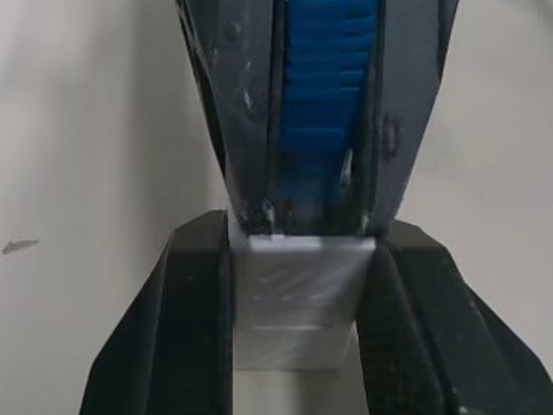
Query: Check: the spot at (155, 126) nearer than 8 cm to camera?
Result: no
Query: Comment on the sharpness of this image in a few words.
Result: Soft and somewhat blurry
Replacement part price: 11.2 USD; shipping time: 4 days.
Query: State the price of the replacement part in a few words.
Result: 11.2 USD
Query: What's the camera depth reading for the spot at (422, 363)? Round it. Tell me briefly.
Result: Maybe 7 cm.
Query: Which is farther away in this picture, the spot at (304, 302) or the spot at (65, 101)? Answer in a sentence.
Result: The farther one is the spot at (65, 101).
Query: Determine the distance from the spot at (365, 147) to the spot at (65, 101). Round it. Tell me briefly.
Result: ~10 cm
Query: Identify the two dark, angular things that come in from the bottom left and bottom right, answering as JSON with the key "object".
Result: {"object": "gripper fingers"}
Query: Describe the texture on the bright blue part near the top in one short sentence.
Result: It has a series of horizontal ridges running across it.
